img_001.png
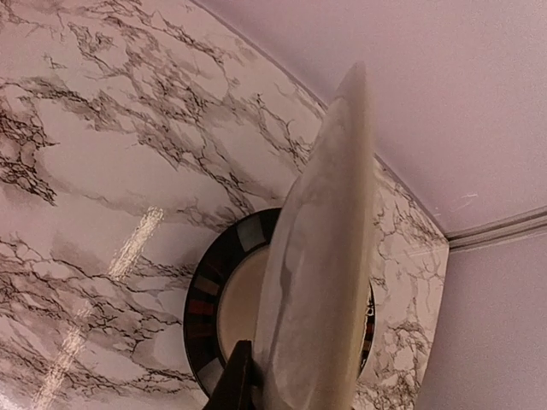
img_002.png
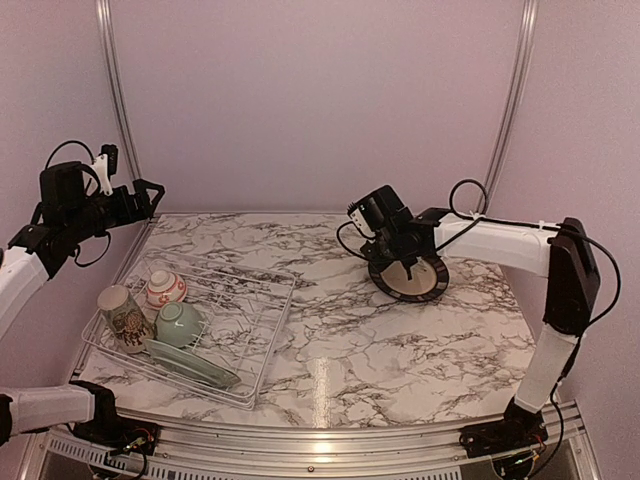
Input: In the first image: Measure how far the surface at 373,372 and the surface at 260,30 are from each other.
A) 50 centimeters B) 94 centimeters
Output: A)
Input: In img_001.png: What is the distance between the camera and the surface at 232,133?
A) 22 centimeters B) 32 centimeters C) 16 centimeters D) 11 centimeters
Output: B)
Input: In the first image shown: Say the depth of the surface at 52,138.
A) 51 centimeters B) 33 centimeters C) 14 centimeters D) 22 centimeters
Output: D)
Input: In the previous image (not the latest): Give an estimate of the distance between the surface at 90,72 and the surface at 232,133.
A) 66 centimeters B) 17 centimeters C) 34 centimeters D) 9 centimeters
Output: B)
